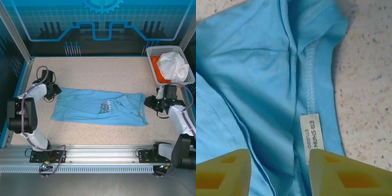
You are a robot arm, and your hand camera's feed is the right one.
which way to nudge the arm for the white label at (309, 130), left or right right
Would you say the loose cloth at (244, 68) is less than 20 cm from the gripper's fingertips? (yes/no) yes
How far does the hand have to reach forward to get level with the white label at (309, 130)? roughly 3.0 in
